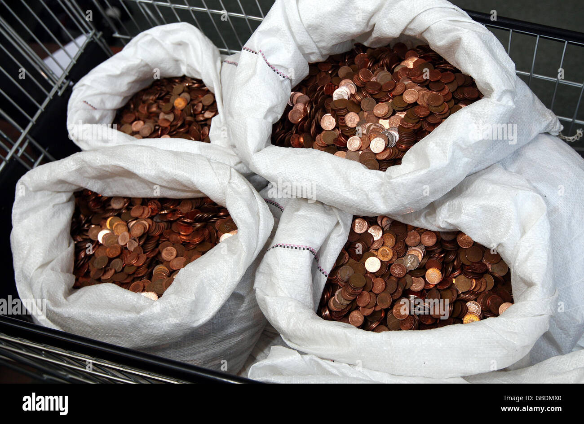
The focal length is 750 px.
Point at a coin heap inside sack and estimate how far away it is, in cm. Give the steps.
Pixel: (373, 104)
Opposite edges: (273, 128), (473, 79)
Span in pixels = √((473 − 273)² + (128 − 79)²) = 206 px
True span ≈ 25.2 cm
Distance from the camera = focal length × true span / span in pixels = 750 × 25.2 / 206 = 91.7 cm
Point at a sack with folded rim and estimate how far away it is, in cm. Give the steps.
Pixel: (434, 348)
Opposite edges: (259, 299), (551, 266)
Span in pixels = √((551 − 259)² + (299 − 266)²) = 294 px
True span ≈ 31.7 cm
Distance from the camera = focal length × true span / span in pixels = 750 × 31.7 / 294 = 80.9 cm
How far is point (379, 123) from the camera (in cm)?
91.4
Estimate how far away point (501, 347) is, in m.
0.760
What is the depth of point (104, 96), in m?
1.064
